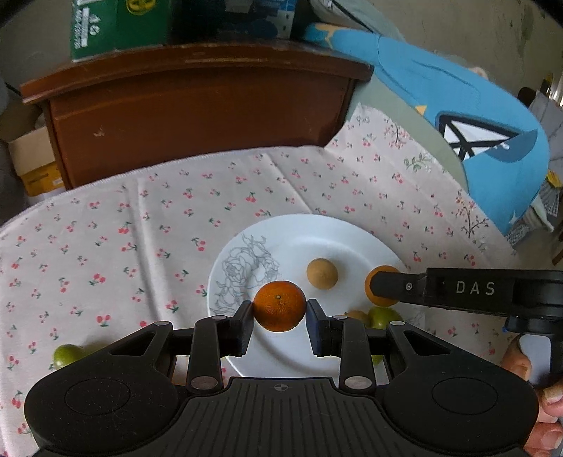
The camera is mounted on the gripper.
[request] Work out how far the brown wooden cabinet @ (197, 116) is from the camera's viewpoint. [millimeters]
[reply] Estimated at 296 millimeters.
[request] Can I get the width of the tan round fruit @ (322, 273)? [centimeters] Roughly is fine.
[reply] My estimate is 3 centimeters.
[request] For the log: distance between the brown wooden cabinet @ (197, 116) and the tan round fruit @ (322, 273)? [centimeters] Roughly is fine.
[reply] The distance is about 25 centimeters.
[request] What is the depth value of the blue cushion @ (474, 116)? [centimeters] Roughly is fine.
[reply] Approximately 22 centimeters.
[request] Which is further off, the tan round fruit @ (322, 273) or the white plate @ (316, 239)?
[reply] The white plate lies farther out.
